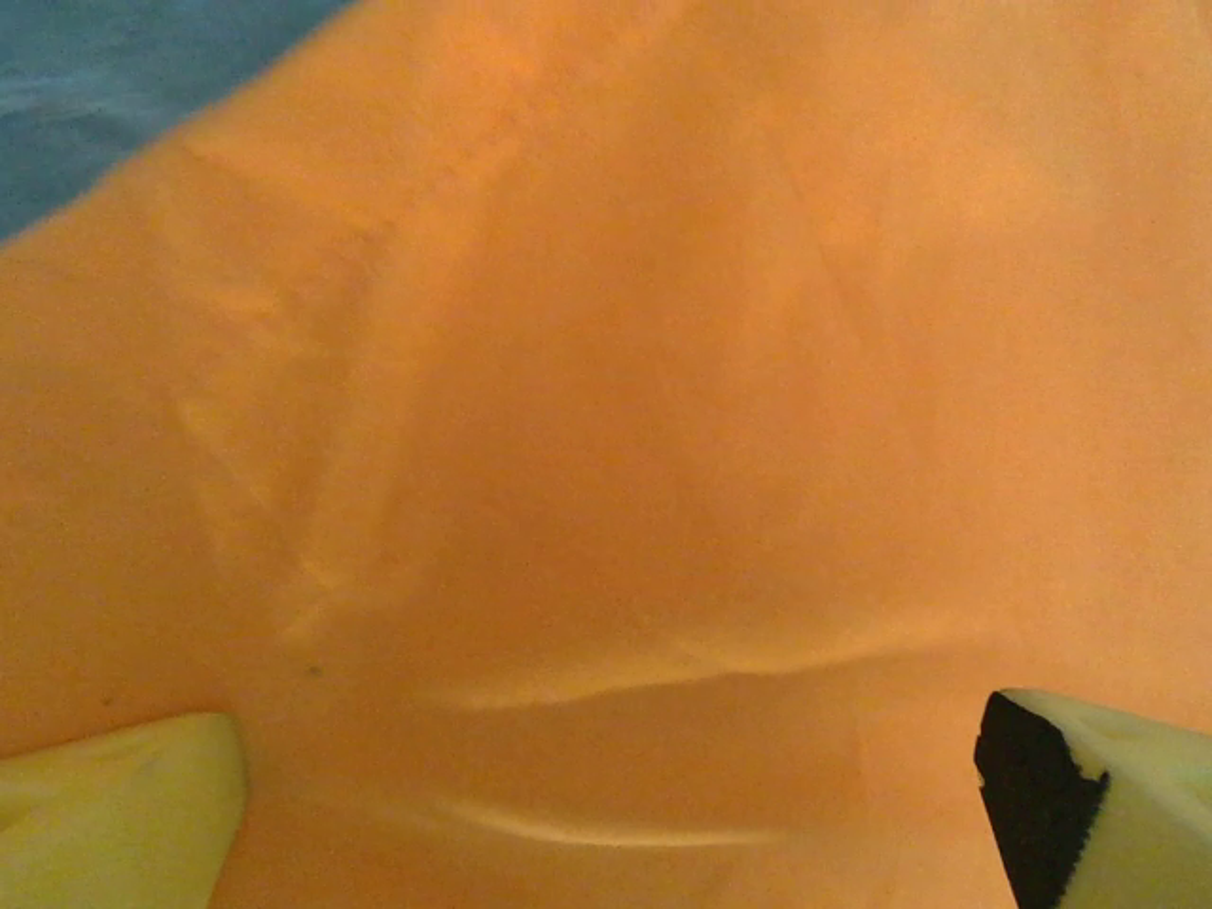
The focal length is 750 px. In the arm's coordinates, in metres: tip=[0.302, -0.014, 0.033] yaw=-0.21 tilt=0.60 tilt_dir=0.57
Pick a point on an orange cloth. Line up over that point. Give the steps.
Orange cloth: pixel (591, 415)
Spot straight below the gripper: (539, 674)
Gap right in the image ≈ 0.010 m
Gap up in the image ≈ 0.040 m
Image right, in the arm's axes = (cos(yaw), sin(yaw)) = (cos(-0.21), sin(-0.21)) = (0.978, -0.208)
Image up, in the arm's axes = (-sin(yaw), cos(yaw)) = (0.208, 0.978)
Move = gap right × image right + gap up × image up = 0.010 × (0.978, -0.208) + 0.040 × (0.208, 0.978) = (0.018, 0.037) m
Goal = tip + move = (0.302, -0.014) + (0.018, 0.037) = (0.320, 0.023) m
Distance to move = √(0.018² + 0.037²) = 0.041 m
Lined up already (within 0.02 m)? 0.041 ≥ 0.02, so no
